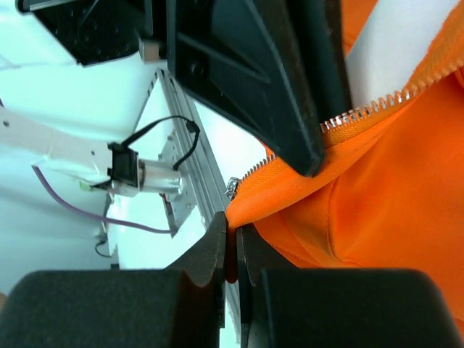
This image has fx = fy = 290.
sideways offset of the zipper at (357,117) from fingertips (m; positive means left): -0.048
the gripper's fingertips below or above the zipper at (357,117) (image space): below
